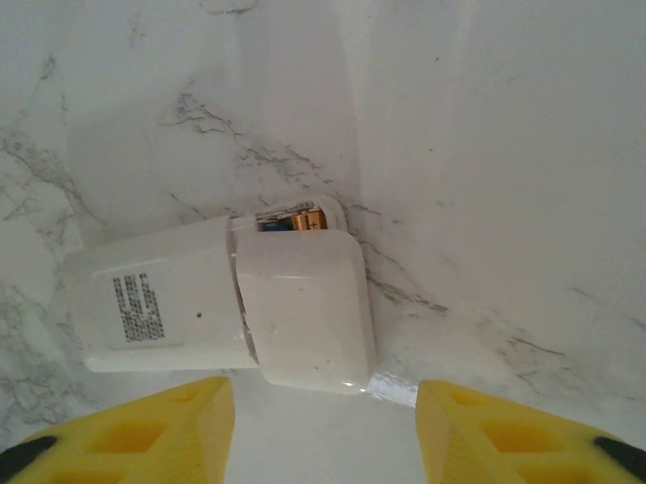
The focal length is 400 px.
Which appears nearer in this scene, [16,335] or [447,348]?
[447,348]

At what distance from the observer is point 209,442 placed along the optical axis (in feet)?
0.252

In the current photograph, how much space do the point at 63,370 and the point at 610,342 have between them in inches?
9.27

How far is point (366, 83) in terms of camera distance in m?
0.123

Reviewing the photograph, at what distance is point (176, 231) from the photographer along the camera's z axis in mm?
140

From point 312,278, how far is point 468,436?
2.49 inches

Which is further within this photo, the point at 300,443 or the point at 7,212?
the point at 7,212

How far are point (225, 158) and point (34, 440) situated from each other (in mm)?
106

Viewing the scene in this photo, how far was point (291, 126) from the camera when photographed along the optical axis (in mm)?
135

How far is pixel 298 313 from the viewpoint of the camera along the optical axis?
0.397 feet

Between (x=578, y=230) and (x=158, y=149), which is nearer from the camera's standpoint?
(x=578, y=230)

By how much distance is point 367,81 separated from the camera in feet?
0.402

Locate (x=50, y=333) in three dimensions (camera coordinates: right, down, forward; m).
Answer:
(-0.141, 0.046, 0.204)

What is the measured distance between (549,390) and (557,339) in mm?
15

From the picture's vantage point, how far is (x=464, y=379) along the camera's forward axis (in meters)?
0.120

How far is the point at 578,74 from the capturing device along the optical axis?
10.0cm

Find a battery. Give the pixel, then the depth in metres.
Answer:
[303,219], 0.124 metres

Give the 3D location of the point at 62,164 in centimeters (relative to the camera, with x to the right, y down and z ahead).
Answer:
(-12.3, -3.8, 18.6)
